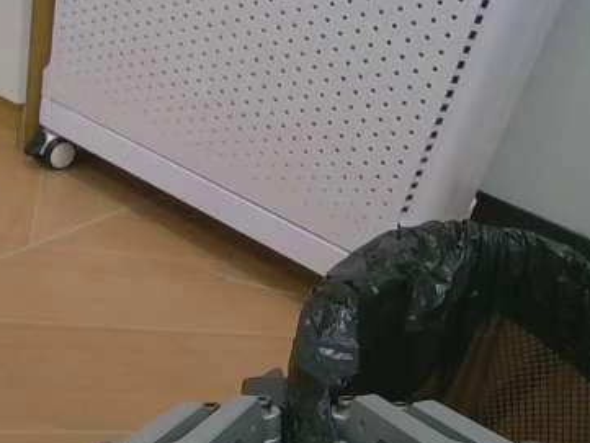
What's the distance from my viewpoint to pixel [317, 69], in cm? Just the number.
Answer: 67
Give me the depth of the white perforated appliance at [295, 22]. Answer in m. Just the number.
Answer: 0.66
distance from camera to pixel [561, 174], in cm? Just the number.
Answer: 105
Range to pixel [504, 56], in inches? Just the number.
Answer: 24
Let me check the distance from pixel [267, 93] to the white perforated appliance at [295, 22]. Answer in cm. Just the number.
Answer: 8
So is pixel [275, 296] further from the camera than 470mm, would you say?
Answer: Yes
